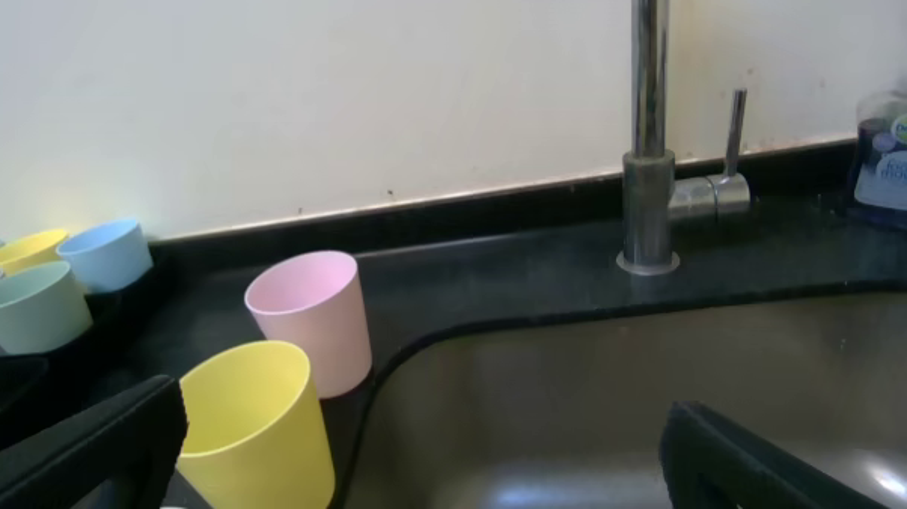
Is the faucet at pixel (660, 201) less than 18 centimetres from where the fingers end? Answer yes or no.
no
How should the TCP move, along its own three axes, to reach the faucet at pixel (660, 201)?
right: 17.8 centimetres, then down: 7.5 centimetres, then forward: 28.3 centimetres
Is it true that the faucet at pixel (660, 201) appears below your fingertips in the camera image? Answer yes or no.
no
